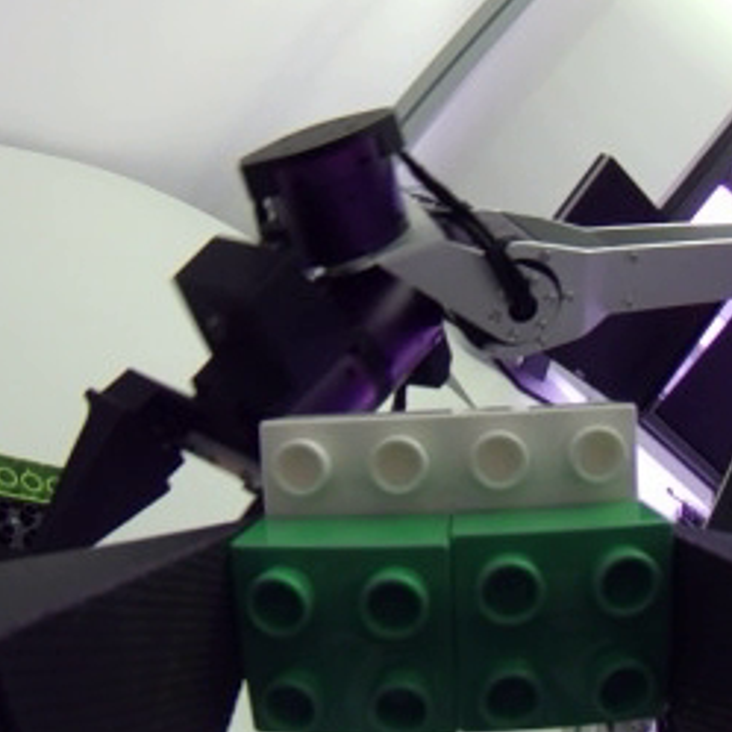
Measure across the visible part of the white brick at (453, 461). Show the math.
Actual span ≈ 6.5 cm
Edges: (264, 470), (637, 453)
Span in pixels = sqrt((637 - 264)^2 + (470 - 453)^2) = 373 px
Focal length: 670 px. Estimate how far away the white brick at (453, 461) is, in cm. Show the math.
Depth = focal length * actual span / span in pixels = 670 * 6.5 / 373 = 11.7 cm
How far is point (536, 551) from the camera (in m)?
0.10
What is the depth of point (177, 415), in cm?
25.4
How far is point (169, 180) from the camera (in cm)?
103.3
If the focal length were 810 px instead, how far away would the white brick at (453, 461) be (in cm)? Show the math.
Depth = focal length * actual span / span in pixels = 810 * 6.5 / 373 = 14.1 cm
